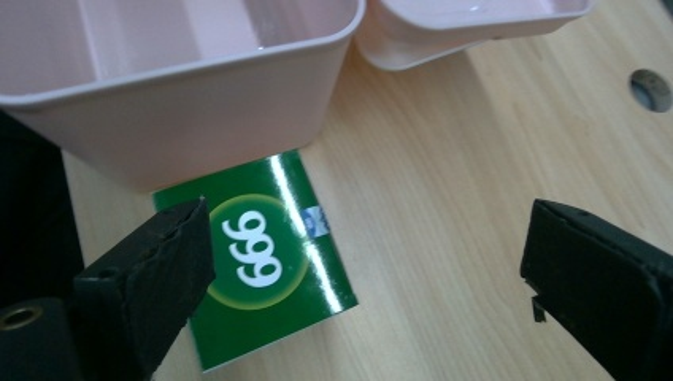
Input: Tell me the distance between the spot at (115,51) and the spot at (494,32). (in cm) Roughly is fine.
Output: roughly 27 cm
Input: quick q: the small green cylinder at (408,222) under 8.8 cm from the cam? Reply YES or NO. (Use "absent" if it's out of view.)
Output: absent
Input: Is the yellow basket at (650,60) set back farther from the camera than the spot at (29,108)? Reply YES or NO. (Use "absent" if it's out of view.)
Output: absent
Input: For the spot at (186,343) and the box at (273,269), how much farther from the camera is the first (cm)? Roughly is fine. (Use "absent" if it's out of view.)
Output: roughly 5 cm
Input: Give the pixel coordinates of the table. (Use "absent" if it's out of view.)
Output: (443,207)
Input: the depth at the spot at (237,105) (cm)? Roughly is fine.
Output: roughly 17 cm
